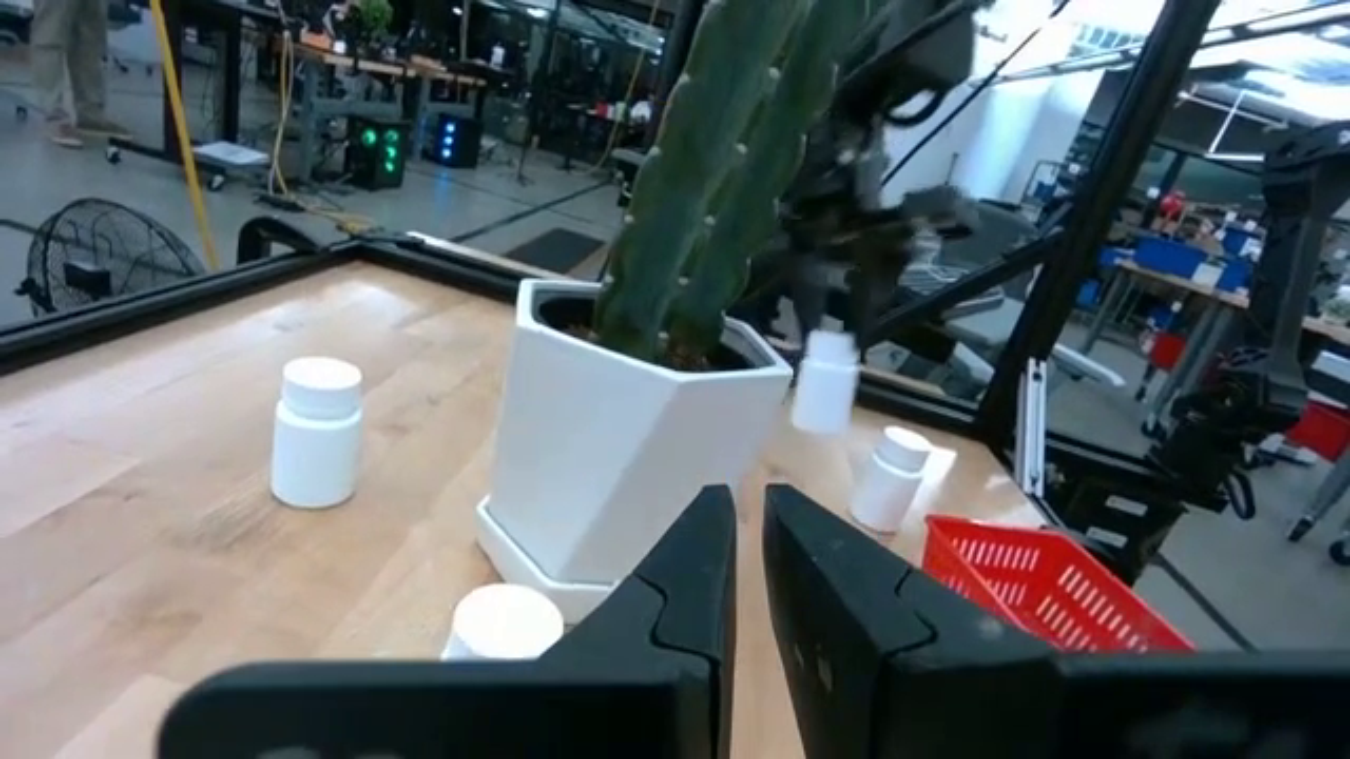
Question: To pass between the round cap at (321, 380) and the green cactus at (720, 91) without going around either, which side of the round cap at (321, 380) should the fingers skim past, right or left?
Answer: right

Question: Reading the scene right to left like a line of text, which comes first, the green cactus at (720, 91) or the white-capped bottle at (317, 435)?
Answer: the green cactus

